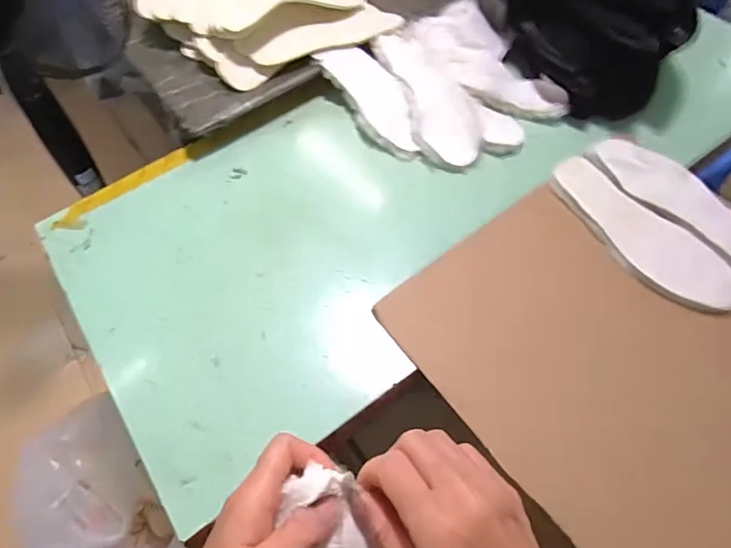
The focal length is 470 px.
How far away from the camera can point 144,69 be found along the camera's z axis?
0.810 m

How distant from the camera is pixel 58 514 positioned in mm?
928

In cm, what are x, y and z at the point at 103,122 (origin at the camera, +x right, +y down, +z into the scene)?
(-97.5, -56.3, 167.5)

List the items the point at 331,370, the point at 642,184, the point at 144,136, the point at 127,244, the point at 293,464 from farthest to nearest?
1. the point at 144,136
2. the point at 642,184
3. the point at 127,244
4. the point at 331,370
5. the point at 293,464

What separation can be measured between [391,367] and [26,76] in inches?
28.70

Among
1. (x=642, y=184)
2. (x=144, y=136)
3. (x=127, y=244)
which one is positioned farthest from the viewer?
(x=144, y=136)

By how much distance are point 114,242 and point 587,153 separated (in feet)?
2.320

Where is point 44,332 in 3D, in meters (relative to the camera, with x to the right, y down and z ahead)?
(-0.929, 0.169, 1.291)

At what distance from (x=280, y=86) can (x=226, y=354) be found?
1.491ft

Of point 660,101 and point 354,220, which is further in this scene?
point 660,101

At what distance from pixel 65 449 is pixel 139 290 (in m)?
0.619

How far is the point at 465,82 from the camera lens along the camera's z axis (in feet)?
2.493

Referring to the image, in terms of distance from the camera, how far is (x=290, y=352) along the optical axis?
1.968 ft

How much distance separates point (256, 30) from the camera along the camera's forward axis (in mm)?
748

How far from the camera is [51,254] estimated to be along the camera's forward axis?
65.8 cm

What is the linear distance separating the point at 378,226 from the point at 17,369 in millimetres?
1203

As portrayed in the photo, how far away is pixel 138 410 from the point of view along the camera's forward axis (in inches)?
21.61

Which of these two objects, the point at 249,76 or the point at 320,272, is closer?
the point at 320,272

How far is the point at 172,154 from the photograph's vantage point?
74.9 centimetres

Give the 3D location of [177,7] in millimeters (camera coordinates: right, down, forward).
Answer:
(-323, -459, 786)

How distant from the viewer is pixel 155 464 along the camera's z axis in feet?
1.703

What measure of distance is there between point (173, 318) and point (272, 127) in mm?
369

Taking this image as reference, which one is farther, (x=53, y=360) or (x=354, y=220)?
(x=53, y=360)
